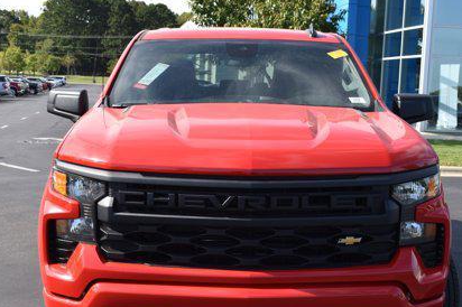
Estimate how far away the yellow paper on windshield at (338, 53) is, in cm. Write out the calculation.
Opposite edges: (329, 56), (346, 51)
Actual size ≈ 12.1 cm
Size in pixels = √((346 − 329)² + (56 − 51)²) = 18 px
Focal length ≈ 740 px
Depth = focal length × actual size / size in pixels = 740 × 12.1 / 18 = 497.4 cm
